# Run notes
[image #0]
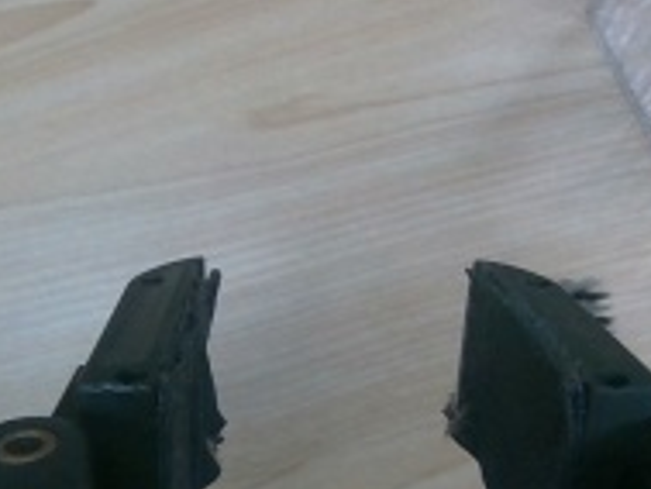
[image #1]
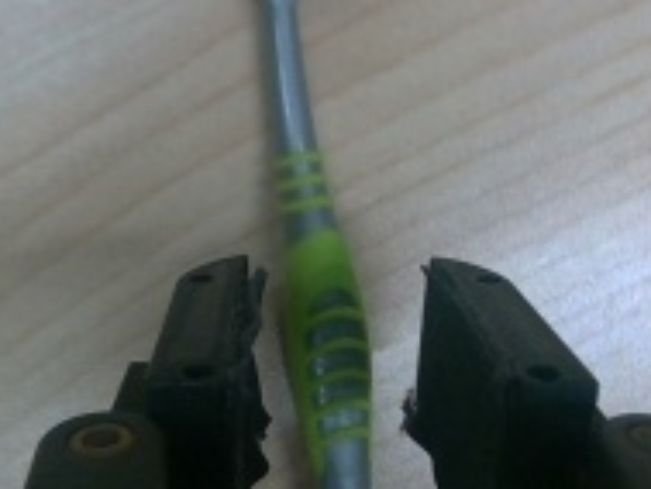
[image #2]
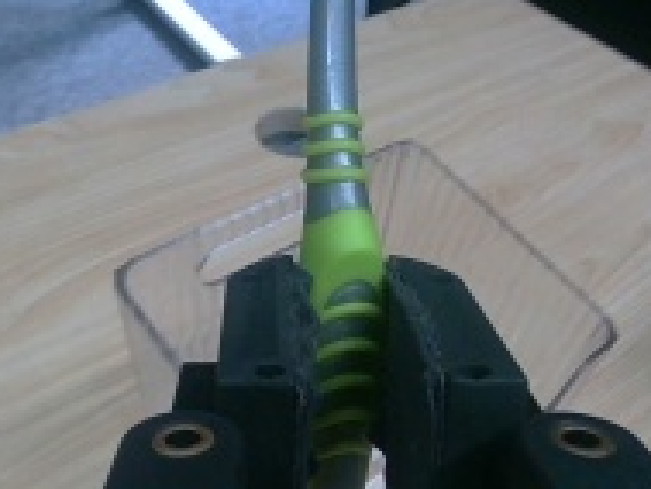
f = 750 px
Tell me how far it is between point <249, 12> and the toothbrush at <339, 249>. 1.727 m
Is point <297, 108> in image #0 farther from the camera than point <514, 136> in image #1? yes
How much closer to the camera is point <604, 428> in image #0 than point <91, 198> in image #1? 0.045 m
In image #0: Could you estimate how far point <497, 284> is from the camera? 0.098 m
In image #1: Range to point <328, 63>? 0.125 m
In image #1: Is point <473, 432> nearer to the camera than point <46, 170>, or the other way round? point <473, 432>
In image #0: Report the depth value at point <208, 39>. 0.219 m
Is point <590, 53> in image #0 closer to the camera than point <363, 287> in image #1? no
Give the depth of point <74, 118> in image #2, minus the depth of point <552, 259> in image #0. 0.231 m
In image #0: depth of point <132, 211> 0.199 m
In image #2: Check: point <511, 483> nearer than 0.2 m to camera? yes
